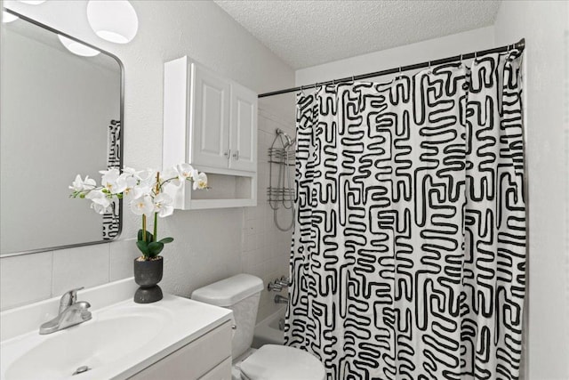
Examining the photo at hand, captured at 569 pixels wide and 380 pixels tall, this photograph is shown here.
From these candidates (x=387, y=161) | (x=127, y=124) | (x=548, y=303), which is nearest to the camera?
(x=548, y=303)

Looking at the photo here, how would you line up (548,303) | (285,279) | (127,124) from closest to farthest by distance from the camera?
(548,303), (127,124), (285,279)

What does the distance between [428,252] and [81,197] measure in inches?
63.9

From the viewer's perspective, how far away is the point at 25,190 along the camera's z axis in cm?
110

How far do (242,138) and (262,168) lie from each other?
58 centimetres

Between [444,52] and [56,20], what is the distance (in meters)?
2.48

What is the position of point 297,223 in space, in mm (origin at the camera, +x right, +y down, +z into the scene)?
(84, 220, 2027)

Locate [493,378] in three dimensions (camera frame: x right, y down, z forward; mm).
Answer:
(991, 892, 1471)

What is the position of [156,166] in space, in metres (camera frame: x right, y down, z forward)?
(-0.65, -0.12, 1.57)

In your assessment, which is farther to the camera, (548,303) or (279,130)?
(279,130)

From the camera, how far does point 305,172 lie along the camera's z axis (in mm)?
2016

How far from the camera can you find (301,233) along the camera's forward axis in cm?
201

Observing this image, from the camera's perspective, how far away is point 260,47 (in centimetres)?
246

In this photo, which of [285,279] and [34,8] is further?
[285,279]

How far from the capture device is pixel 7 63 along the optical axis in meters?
1.07

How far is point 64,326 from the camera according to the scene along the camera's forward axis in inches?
43.2

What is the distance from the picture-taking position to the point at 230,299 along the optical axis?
1.62 m

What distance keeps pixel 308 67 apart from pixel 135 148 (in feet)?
6.57

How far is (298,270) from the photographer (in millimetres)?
2031

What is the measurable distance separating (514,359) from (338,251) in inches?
36.7

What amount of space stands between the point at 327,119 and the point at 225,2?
1.00 meters

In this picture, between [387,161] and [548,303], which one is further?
[387,161]

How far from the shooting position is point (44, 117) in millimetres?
1150
